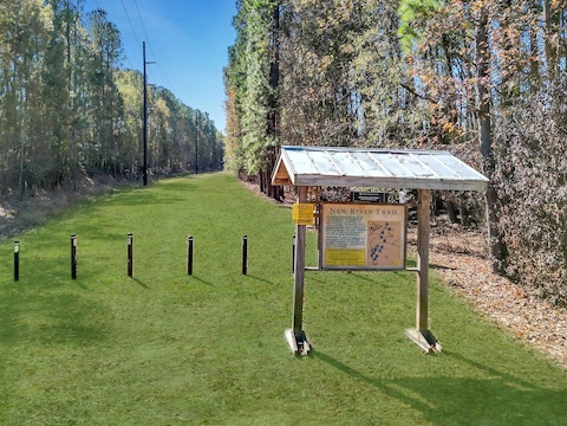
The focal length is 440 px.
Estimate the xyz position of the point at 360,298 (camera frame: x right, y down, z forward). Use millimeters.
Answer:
(1530, 1696, 8703)

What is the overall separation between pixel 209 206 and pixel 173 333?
16326mm

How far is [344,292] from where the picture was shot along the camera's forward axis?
29.7 ft

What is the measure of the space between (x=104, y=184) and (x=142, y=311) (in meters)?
37.5

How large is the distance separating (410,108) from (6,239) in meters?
13.2

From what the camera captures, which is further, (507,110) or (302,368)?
(507,110)

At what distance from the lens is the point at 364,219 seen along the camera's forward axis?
6.37 m

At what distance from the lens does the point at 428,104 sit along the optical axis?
12.9 m

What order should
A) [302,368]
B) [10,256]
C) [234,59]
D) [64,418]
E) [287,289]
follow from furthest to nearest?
[234,59] > [10,256] > [287,289] > [302,368] > [64,418]

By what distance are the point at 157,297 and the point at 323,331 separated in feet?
10.8

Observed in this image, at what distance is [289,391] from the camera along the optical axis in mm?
5080

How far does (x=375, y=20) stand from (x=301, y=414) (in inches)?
577

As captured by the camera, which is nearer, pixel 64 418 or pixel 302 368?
pixel 64 418

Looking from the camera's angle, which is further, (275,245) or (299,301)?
(275,245)

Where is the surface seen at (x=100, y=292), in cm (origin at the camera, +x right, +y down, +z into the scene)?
(-354, 155, 843)

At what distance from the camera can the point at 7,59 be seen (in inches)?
873

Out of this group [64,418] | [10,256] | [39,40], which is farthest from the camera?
[39,40]

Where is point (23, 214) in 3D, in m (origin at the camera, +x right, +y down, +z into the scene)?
(-11.24, 0.08, 18.68)

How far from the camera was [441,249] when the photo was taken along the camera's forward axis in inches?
532

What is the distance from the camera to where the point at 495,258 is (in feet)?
33.0

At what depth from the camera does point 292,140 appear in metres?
21.6

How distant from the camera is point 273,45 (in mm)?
24369

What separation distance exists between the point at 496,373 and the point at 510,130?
18.2 ft
